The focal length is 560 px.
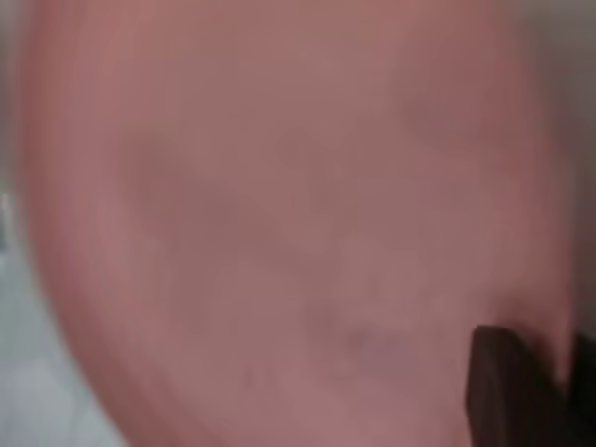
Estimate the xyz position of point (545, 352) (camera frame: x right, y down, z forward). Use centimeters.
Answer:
(5.1, 2.5, 11.7)

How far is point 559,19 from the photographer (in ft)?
0.38

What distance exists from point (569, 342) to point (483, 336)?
1.6cm

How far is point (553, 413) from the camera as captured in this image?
93 millimetres

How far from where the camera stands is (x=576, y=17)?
0.11 m

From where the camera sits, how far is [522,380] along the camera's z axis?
0.10 m

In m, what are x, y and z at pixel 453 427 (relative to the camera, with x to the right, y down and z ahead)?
(0.038, 0.047, 0.134)

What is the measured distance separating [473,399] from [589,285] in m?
0.04

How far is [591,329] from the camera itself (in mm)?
120

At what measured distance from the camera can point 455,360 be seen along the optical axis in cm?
13.1

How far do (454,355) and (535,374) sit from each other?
28 millimetres

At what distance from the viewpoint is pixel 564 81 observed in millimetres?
116

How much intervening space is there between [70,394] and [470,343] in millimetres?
273

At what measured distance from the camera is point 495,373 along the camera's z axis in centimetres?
10.2

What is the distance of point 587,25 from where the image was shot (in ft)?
0.37

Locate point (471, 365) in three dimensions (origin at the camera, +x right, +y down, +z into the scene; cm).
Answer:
(3.5, 2.7, 11.3)
